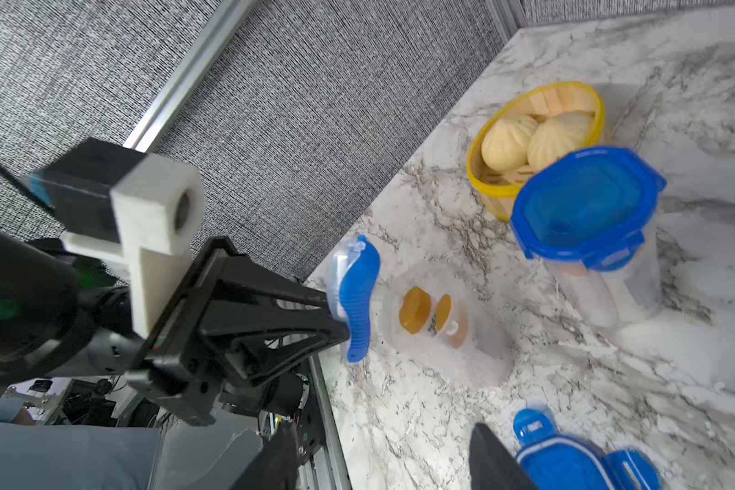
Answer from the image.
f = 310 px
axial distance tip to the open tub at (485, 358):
16.4 cm.
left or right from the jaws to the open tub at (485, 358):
Right.
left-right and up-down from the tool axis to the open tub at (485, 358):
Right 9.4 cm, down 11.5 cm.
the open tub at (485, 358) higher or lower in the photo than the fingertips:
Higher.
